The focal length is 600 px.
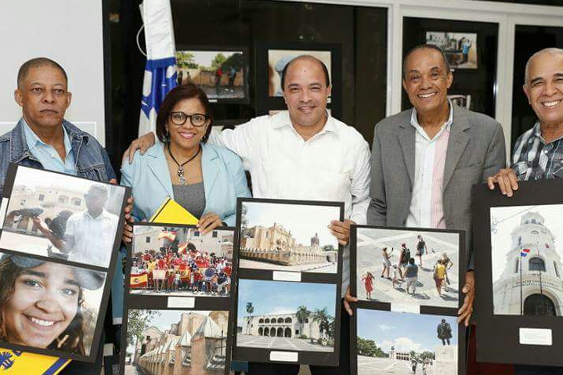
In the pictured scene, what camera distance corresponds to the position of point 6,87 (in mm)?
3543

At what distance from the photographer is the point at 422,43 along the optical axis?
4.92 metres

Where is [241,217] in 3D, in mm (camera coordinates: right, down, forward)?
(-149, 111, 2224)

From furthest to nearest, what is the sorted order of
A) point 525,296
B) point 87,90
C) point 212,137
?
1. point 87,90
2. point 212,137
3. point 525,296

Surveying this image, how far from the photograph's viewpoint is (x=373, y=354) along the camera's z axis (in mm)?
2195

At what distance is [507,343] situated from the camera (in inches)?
81.6

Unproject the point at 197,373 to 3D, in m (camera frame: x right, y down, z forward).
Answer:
(-0.31, 0.69, 2.20)

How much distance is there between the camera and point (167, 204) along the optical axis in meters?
2.26

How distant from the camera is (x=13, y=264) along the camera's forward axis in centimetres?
204

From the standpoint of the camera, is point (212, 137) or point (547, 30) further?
point (547, 30)

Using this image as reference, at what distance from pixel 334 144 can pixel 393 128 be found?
245 mm

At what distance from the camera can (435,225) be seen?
2311mm

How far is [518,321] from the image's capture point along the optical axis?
206cm

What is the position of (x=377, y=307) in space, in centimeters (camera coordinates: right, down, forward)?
(35, 44, 219)

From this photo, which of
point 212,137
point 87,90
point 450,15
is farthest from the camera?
point 450,15

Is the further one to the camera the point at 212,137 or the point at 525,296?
the point at 212,137

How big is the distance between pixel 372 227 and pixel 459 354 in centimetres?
56

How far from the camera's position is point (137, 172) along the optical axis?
2.41 metres

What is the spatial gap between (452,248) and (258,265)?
711mm

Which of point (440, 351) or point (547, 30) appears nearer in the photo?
point (440, 351)

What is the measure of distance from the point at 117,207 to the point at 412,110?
1212 millimetres

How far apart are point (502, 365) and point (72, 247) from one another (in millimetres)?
2062

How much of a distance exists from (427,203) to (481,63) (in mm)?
3248
